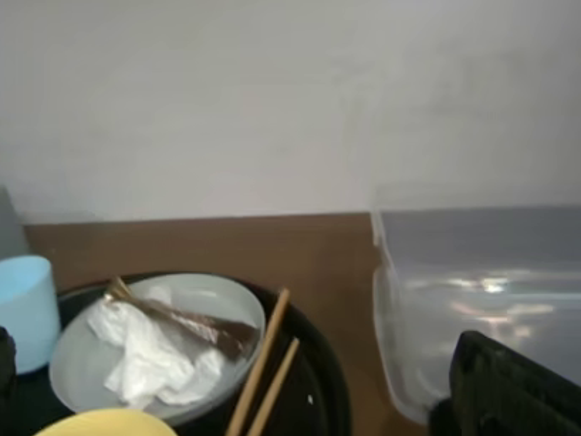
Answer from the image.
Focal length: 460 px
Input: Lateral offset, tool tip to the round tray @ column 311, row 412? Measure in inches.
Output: 2.2 in to the right
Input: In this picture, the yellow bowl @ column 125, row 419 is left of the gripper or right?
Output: left
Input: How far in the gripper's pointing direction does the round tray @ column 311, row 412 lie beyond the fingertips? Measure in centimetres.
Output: 15.9 cm
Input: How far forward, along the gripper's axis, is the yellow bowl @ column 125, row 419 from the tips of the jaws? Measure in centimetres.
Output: 13.0 cm
